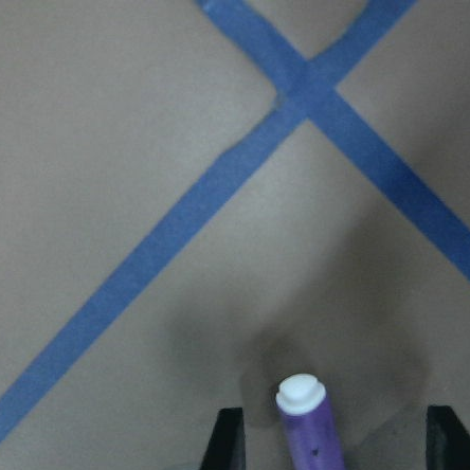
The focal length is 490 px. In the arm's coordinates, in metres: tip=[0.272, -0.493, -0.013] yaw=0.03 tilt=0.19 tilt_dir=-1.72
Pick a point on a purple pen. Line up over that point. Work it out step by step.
Purple pen: at (304, 402)
Where the gripper would land: (334, 432)
Offset right in the picture ≈ -0.009 m
Offset up in the picture ≈ 0.017 m
Picture right, in the arm's axes = (cos(yaw), sin(yaw)) = (cos(0.03), sin(0.03)) = (1.000, 0.030)
Picture up, in the arm's axes = (-sin(yaw), cos(yaw)) = (-0.030, 1.000)
Move = offset right × picture right + offset up × picture up = -0.009 × (1.000, 0.030) + 0.017 × (-0.030, 1.000) = (-0.010, 0.017) m
Goal = tip + move = (0.272, -0.493) + (-0.010, 0.017) = (0.262, -0.476) m
Length of the move = √((-0.010)² + 0.017²) = 0.01972 m
Lined up before the move (within 0.02 m)? 0.01972 < 0.02, so yes
